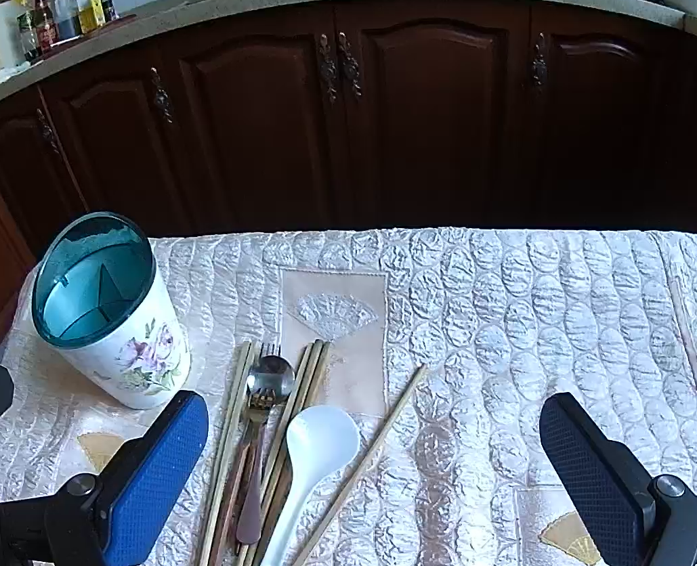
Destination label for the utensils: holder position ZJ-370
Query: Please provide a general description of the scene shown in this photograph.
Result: A table with a shiny, pale quilted covering holds a floral container with a teal interior, alongside chopsticks, forks and spoons. Dark wooden cabinets with ornate handles stand behind it, with a few bottles on the counter at the upper left. The two jaws of a gripper are visible at the lower left and right.
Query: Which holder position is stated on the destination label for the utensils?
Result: Position ZJ-370
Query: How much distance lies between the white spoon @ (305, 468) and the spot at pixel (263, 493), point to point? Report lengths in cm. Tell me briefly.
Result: approx 4 centimeters
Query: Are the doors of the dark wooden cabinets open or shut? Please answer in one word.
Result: Shut
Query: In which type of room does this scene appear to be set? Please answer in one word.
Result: Kitchen
